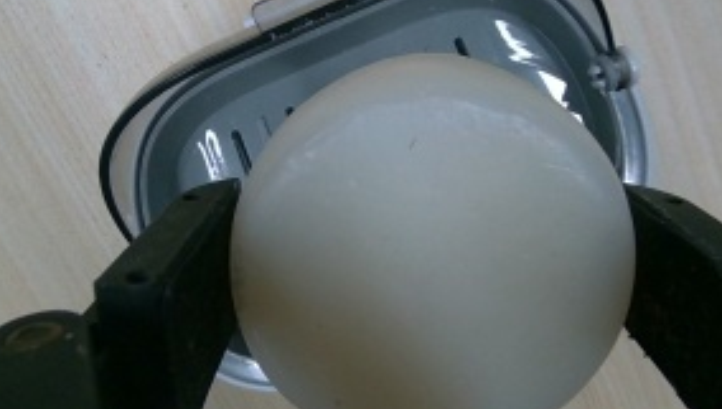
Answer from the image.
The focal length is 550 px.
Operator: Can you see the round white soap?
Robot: Yes.
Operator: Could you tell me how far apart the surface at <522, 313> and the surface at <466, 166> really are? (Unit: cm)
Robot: About 2.4 centimetres.
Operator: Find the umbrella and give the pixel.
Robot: No umbrella visible.
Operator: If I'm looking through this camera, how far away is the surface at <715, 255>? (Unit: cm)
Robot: About 7.1 centimetres.
